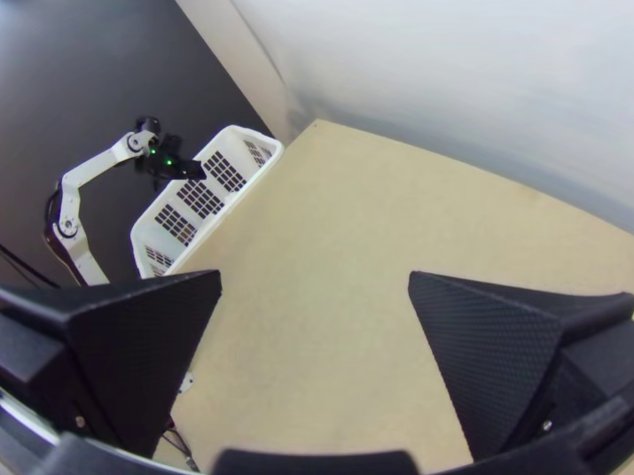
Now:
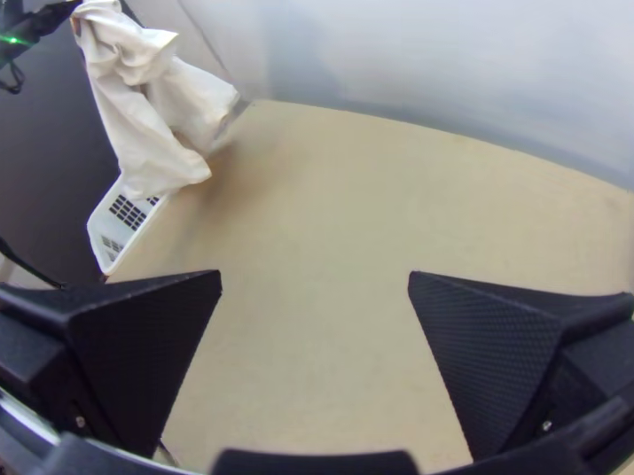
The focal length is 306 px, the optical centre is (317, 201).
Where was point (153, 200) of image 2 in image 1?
[203, 213]
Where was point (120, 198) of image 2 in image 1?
[166, 207]
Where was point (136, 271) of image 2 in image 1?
hidden
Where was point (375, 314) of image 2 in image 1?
[435, 379]
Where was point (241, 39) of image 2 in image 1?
[301, 52]
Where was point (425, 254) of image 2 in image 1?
hidden
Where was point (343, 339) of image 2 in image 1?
[401, 401]
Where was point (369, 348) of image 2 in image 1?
[425, 412]
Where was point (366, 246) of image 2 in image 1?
hidden
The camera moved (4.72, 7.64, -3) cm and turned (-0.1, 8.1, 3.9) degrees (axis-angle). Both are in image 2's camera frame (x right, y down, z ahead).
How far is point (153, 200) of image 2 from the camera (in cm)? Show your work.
Match in image 1: (203, 213)
Lens distortion: too large to triangulate
Depth by eye ≈ 106.6 cm
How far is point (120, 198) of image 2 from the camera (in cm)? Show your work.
Match in image 1: (166, 207)
Lens distortion: too large to triangulate
Depth by eye ≈ 97.0 cm
